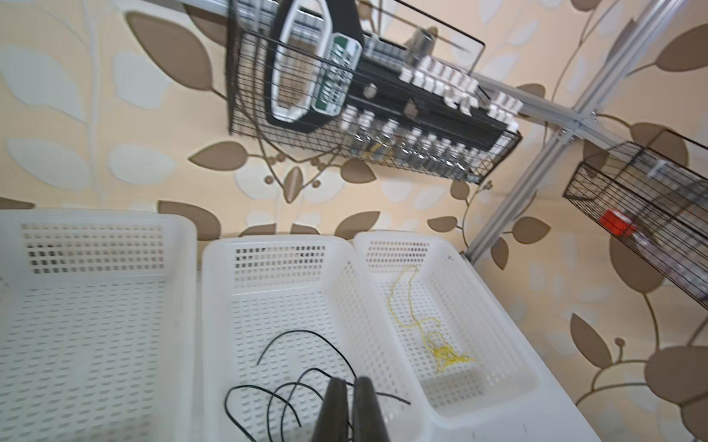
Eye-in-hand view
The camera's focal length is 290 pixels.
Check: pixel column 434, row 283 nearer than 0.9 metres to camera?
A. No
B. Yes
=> B
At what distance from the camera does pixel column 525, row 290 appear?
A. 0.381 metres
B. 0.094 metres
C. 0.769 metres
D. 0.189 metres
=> C
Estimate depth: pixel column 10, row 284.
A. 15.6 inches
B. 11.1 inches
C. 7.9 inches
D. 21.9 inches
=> A
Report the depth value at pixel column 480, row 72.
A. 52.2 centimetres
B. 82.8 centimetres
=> A
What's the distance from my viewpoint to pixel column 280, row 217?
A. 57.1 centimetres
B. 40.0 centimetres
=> A
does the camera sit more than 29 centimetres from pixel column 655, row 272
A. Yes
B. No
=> A
